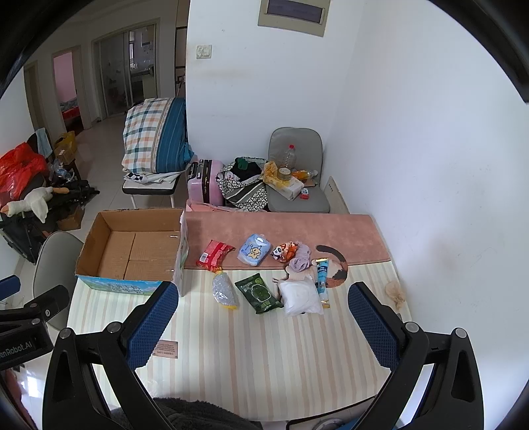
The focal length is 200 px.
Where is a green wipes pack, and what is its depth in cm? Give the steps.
Pixel: (259, 294)
Edges: (248, 302), (268, 287)
Span in the image = √((268 − 248)² + (302 − 287)²) = 25 px
True span ≈ 7.5 cm
Depth = focal length × true span / span in the image = 200 × 7.5 / 25 = 60.0 cm
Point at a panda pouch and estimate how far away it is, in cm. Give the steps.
Pixel: (285, 252)
Edges: (276, 259), (296, 243)
Span in the image = √((296 − 276)² + (259 − 243)²) = 26 px
True span ≈ 8.7 cm
Depth = focal length × true span / span in the image = 200 × 8.7 / 26 = 66.9 cm
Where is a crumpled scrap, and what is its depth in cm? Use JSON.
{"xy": [395, 292], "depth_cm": 62.7}
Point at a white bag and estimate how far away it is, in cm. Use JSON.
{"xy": [301, 297], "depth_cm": 57.4}
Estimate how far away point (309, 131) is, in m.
1.255
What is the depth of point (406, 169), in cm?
65.0
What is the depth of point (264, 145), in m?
1.358
